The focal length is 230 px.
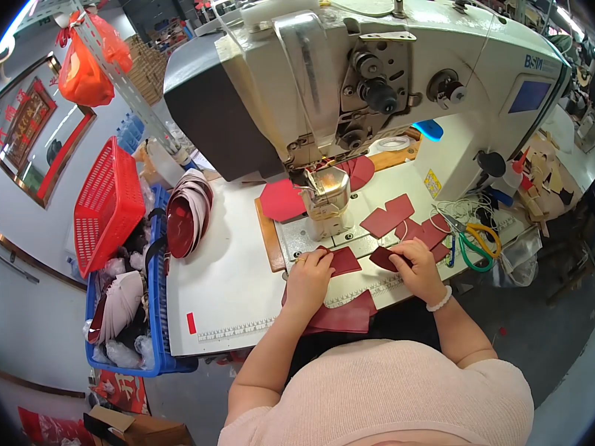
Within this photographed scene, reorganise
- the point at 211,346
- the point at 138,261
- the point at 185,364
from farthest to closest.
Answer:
the point at 138,261 > the point at 185,364 > the point at 211,346

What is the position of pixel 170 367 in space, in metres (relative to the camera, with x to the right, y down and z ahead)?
(-0.309, 0.347, 0.406)

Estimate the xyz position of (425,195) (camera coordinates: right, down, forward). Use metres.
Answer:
(0.292, -0.063, 0.463)

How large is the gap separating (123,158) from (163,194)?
18.3cm

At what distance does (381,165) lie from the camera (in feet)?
1.69

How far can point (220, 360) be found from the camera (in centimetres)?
92.3

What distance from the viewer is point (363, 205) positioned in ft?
1.59

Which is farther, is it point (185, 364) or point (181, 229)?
point (181, 229)

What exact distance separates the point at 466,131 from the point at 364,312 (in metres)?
0.36

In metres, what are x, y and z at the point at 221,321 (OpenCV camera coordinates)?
(-0.169, 0.217, 0.452)

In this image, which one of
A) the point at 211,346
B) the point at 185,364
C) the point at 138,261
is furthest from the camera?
the point at 138,261

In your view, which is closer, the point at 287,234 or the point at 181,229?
the point at 287,234

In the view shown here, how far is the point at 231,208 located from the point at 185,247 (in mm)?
162

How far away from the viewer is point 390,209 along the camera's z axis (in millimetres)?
470

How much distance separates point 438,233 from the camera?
417 millimetres

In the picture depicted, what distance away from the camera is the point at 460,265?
0.38 m

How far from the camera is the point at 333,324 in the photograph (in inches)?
14.86

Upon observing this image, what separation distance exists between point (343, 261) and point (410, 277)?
0.15m

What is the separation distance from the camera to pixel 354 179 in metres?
0.47

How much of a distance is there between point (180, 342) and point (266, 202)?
401 millimetres

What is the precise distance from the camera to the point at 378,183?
1.629 feet

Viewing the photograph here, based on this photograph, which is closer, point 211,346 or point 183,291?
point 211,346

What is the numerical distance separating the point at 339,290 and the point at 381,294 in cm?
8.4
